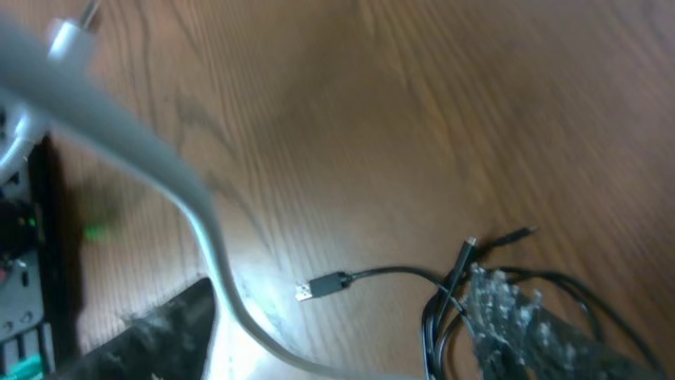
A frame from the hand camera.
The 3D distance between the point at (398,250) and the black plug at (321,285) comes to 0.07 m.
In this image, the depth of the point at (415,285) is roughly 0.28 m.
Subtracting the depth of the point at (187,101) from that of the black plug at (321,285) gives -0.09 m.
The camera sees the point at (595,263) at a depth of 0.26 m.
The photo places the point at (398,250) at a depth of 0.29 m.
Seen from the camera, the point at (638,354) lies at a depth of 0.24 m.
